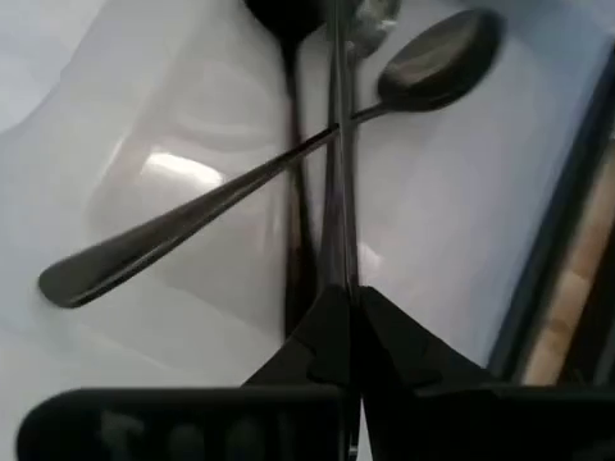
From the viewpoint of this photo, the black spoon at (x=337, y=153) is 18.4cm away.
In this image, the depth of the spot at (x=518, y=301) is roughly 19.7cm.
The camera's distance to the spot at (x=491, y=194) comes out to 19.8cm.
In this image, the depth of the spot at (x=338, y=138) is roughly 18.5cm.
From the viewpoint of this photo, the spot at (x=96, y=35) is 17.0cm away.
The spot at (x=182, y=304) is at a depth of 16.8cm.
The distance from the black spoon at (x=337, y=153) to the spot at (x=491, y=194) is 7.8cm.
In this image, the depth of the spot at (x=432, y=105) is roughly 19.1cm.
